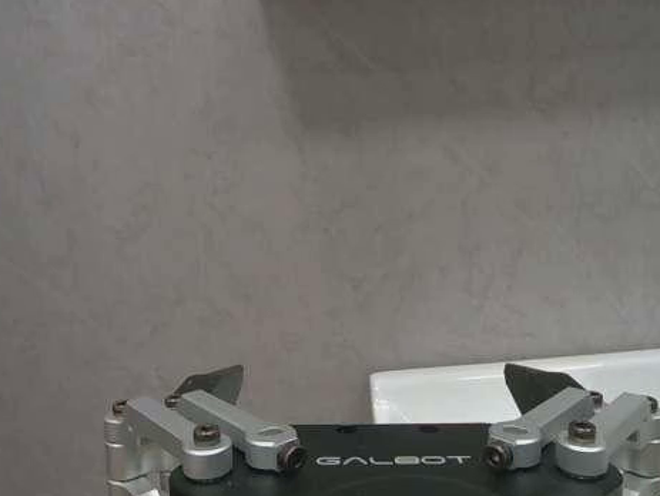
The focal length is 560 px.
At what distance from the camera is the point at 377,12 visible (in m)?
0.482

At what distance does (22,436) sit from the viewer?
22.90 inches

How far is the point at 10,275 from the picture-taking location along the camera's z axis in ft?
1.768

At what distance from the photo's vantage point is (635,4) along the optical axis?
482mm

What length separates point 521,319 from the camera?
1.824ft

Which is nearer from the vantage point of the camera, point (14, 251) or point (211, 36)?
point (211, 36)

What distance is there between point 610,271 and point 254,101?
37.9cm

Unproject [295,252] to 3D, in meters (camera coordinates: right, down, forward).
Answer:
(-0.032, 0.005, 0.536)

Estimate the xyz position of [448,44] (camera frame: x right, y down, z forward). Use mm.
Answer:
(104, -179, 490)

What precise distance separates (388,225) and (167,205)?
0.206 m

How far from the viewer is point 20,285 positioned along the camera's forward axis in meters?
0.541

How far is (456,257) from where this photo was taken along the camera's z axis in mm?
539

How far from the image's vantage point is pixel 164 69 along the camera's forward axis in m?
0.494

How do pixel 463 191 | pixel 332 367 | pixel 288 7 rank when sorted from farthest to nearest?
1. pixel 332 367
2. pixel 463 191
3. pixel 288 7

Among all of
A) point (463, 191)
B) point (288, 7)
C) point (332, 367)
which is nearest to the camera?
point (288, 7)

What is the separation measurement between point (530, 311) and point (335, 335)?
0.643 feet

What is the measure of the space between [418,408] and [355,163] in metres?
0.241

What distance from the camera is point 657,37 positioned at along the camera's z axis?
0.490m

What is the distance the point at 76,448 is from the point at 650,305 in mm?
605

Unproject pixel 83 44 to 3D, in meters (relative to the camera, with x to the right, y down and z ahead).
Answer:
(-0.213, -0.176, 0.488)

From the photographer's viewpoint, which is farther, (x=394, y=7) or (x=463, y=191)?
(x=463, y=191)

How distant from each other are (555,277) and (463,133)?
0.170 meters
